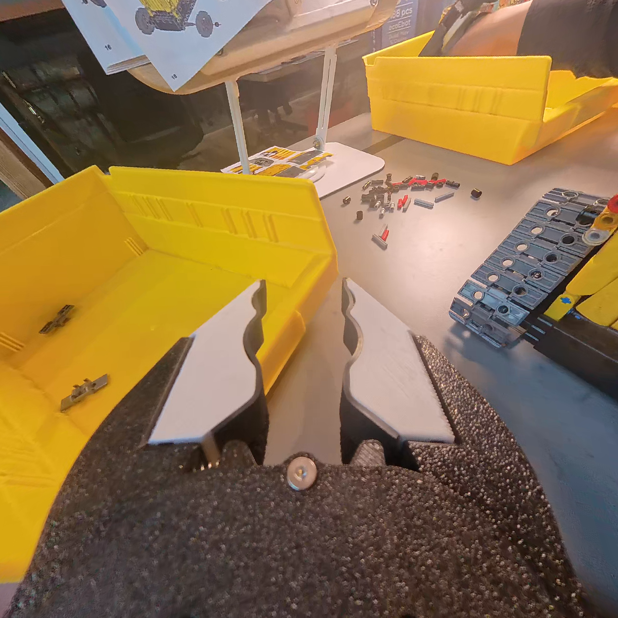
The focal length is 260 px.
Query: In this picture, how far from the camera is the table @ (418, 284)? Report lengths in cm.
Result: 23.2 centimeters, roughly.
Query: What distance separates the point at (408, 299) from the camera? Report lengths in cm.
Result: I'd say 22.4 centimeters.
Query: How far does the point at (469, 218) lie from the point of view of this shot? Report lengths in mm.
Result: It's roughly 277 millimeters from the lens.
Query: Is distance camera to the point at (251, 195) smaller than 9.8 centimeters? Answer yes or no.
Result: No
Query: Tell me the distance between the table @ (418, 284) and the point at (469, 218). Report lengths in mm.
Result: Looks like 114 millimeters.
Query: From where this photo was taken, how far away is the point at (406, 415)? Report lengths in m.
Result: Looks like 0.068 meters.
